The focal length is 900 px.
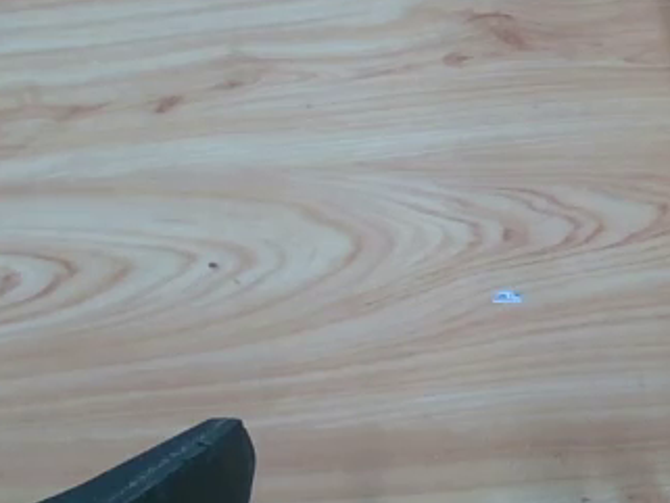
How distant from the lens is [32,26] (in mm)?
348

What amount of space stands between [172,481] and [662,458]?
13.4 cm

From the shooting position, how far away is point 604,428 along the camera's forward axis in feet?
0.72

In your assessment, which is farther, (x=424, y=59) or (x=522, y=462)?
(x=424, y=59)

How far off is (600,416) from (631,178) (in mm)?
79

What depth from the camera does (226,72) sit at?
31.8 cm

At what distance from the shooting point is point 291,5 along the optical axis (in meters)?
0.33

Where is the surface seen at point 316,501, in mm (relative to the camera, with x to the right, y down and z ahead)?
(-4, 62, 224)

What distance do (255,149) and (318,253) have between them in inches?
1.85

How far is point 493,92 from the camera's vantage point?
0.29m

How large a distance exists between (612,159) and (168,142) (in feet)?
0.46

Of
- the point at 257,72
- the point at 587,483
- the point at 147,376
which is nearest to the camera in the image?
the point at 587,483

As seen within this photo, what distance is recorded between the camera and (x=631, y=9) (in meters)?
0.30

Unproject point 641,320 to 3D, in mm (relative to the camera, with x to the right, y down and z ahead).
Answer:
(83, 18, 234)

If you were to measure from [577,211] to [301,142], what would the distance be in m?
0.09

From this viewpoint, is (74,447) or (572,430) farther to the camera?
(74,447)

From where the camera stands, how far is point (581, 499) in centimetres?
21.0

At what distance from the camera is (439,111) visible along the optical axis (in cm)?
29.0

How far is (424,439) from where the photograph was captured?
0.23 metres

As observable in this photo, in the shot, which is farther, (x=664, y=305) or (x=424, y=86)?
(x=424, y=86)

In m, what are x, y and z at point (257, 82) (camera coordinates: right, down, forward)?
(-0.024, -0.055, 0.312)

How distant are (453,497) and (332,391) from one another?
44 millimetres

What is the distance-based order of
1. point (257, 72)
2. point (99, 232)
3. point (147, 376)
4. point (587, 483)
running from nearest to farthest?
point (587, 483) < point (147, 376) < point (99, 232) < point (257, 72)
